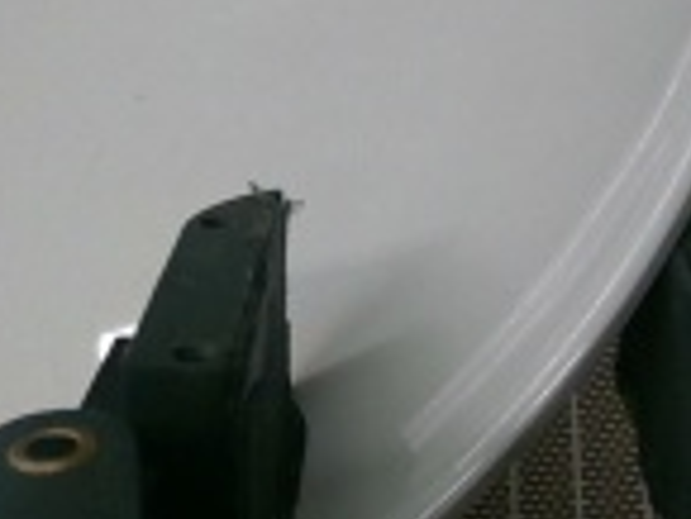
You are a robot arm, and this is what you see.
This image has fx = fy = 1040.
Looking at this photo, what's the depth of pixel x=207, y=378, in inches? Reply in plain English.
From the lens, pixel x=207, y=378 is about 2.8 in away.

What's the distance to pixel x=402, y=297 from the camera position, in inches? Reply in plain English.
Seen from the camera, pixel x=402, y=297 lies at a depth of 4.3 in.

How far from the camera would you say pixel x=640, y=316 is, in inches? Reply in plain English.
The depth of pixel x=640, y=316 is 3.6 in.

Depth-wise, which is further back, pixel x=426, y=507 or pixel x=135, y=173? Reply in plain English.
Of pixel x=426, y=507 and pixel x=135, y=173, the one with the larger depth is pixel x=135, y=173.

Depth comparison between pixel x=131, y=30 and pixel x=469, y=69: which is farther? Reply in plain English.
Comparing pixel x=469, y=69 and pixel x=131, y=30, the more distant object is pixel x=131, y=30.

